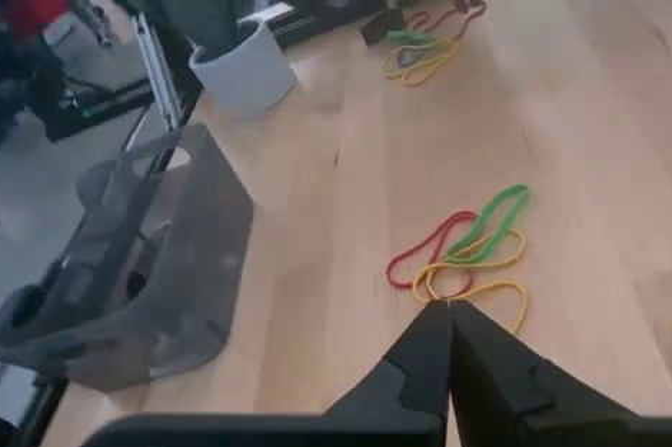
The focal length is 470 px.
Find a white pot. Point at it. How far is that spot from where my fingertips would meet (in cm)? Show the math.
Where the fingertips would meet: pixel (444, 334), depth ≈ 10.9 cm
White pot: pixel (248, 79), depth ≈ 50.7 cm
Ahead = object depth − fingertip depth = 50.7 − 10.9 = 39.8 cm
Right of the fingertips ≈ -17.6 cm
Down from the fingertips ≈ -21.1 cm
Distance = √(ahead² + right² + down²) = √(39.8² + (-17.6)² + (-21.1)²) = 48.4 cm
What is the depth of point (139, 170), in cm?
41.8
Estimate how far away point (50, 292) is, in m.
0.351
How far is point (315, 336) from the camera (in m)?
0.304
